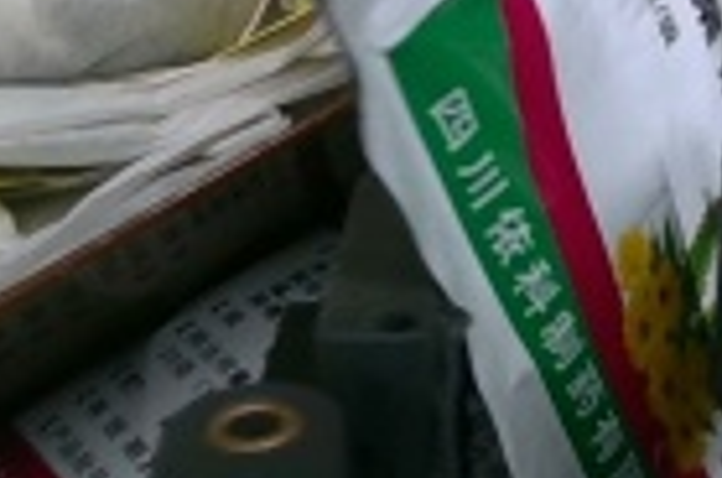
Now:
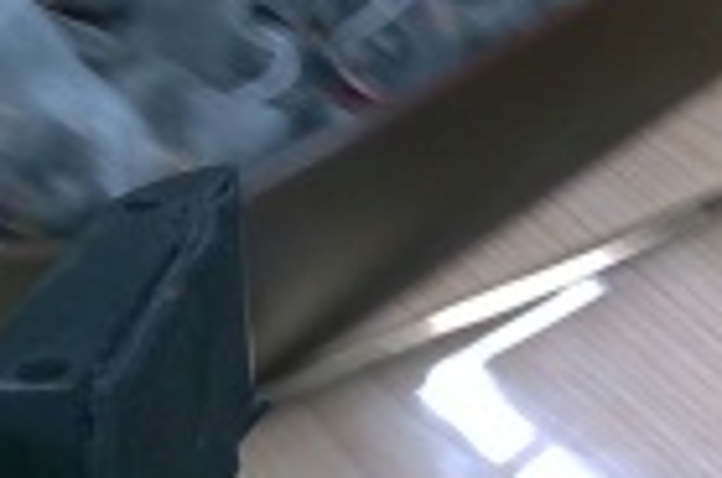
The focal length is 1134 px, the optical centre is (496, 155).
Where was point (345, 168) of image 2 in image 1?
out of view
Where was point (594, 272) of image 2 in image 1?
out of view
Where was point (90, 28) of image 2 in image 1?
out of view
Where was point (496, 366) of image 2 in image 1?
out of view
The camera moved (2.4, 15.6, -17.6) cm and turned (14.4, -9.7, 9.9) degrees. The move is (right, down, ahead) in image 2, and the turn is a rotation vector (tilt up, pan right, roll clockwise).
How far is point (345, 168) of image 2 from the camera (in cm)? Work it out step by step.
In image 1: out of view, so can't triangulate
Depth by eye: about 16.8 cm
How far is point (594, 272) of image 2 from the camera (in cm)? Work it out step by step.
In image 1: out of view, so can't triangulate
Depth by eye: about 23.2 cm
